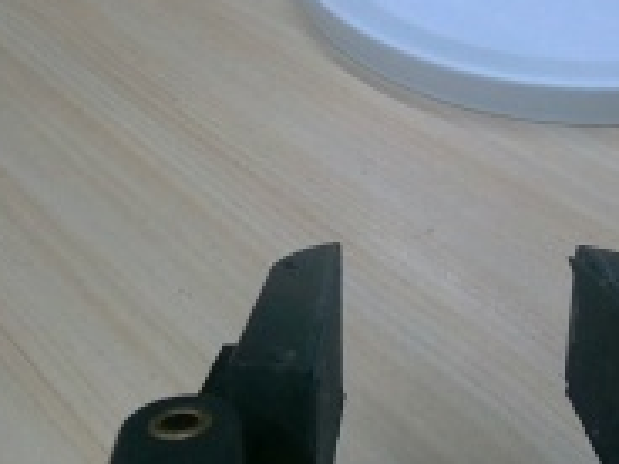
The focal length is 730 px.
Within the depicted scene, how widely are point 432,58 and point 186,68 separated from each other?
0.078m

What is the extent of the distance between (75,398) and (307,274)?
0.315 feet

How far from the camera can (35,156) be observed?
21.7cm

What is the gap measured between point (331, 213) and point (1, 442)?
3.51 inches

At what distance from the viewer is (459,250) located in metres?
0.168

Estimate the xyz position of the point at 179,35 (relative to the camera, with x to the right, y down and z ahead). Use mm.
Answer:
(-39, -61, 237)

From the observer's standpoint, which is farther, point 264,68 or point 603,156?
point 264,68

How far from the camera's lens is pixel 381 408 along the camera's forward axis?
14.9 centimetres

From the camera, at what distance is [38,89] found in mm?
235

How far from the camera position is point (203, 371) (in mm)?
164

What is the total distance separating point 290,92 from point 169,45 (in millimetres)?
48

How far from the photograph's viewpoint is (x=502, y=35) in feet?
0.634

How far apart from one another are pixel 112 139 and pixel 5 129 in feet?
0.118

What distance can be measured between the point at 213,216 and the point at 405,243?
5.0 cm

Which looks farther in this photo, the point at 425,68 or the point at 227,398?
the point at 425,68

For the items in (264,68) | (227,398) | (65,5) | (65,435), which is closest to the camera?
(227,398)

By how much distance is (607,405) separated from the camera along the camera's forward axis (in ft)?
0.274

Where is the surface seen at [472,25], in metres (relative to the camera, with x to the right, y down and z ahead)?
(0.045, -0.057, 0.198)

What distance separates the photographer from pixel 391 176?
0.607 feet

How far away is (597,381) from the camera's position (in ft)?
0.285

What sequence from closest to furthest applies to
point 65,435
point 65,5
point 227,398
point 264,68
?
point 227,398
point 65,435
point 264,68
point 65,5

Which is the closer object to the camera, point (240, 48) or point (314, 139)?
point (314, 139)

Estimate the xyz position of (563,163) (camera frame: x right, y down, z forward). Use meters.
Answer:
(0.063, -0.017, 0.176)
